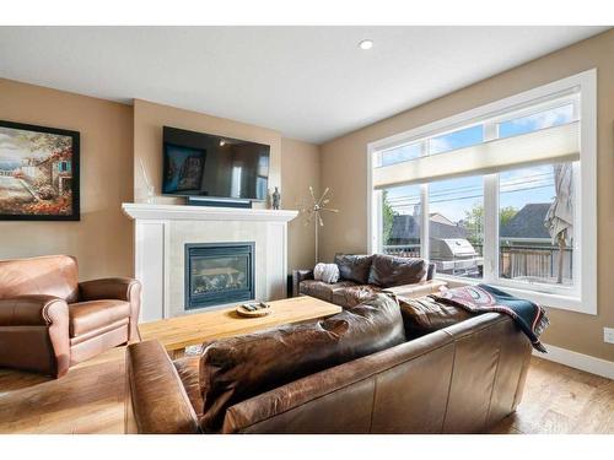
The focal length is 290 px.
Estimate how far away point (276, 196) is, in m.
4.195
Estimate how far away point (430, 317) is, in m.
1.271
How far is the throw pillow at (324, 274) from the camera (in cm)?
373.4
